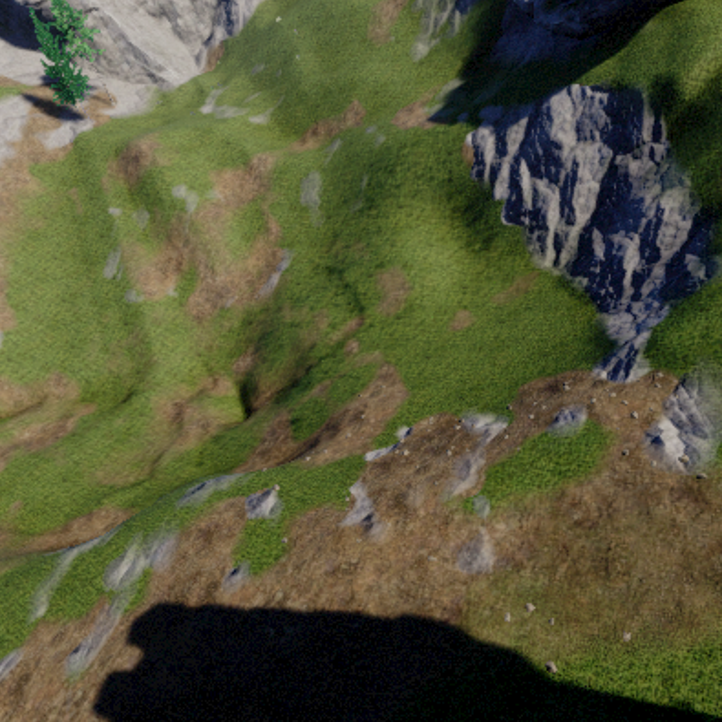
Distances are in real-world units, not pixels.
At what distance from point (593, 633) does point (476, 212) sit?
2990cm

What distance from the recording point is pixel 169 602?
77.3 ft

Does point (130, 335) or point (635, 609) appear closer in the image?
point (635, 609)

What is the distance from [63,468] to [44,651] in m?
16.1

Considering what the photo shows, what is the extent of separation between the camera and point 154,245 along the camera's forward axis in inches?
2014

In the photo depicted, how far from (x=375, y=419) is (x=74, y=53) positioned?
2177 inches

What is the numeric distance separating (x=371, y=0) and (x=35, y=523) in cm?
5771

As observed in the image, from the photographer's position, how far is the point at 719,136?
1198 inches

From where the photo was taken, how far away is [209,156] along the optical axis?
5516 cm

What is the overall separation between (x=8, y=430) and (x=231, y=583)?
1094 inches

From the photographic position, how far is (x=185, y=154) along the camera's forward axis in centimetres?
5482

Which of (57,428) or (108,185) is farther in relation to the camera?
(108,185)

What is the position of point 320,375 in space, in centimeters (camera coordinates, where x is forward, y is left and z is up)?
(3722, 267, -88)

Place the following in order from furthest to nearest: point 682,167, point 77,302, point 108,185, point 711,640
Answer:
1. point 108,185
2. point 77,302
3. point 682,167
4. point 711,640

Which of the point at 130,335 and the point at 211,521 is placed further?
the point at 130,335

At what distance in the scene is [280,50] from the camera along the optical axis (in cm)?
6333

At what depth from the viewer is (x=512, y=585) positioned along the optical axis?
19561 mm

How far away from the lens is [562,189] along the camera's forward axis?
1462 inches

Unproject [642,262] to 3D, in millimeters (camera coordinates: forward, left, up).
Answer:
(31005, -14419, 5152)

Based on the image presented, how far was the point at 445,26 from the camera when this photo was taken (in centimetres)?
5333

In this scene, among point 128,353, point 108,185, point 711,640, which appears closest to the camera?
point 711,640

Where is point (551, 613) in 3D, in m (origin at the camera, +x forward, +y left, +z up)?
(18.51, -5.70, -7.63)

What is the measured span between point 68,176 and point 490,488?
53.5 meters
